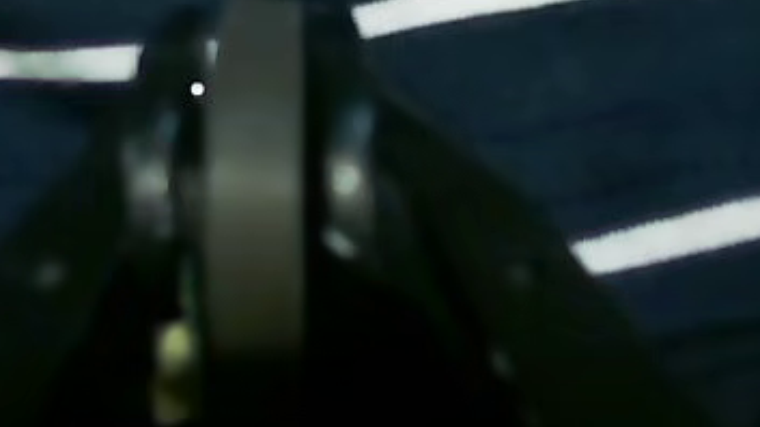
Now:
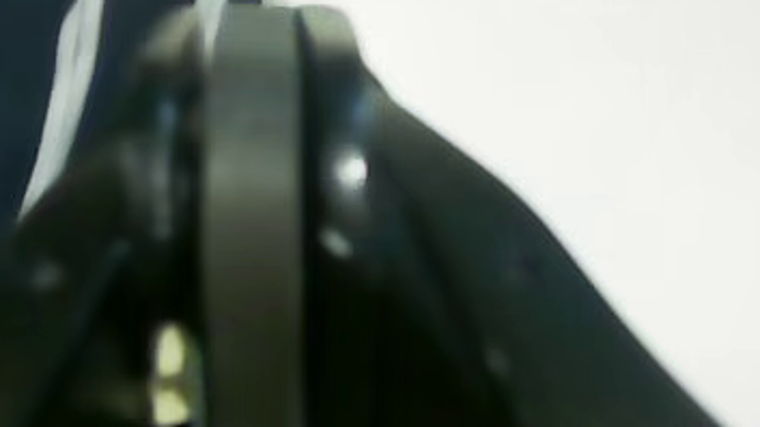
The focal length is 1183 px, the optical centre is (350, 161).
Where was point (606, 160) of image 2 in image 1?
out of view
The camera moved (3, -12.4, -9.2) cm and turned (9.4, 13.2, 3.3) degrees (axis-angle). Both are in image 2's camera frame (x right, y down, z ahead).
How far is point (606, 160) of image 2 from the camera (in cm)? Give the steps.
Same point in image 1: out of view, so can't triangulate
Estimated depth ≈ 23.7 cm
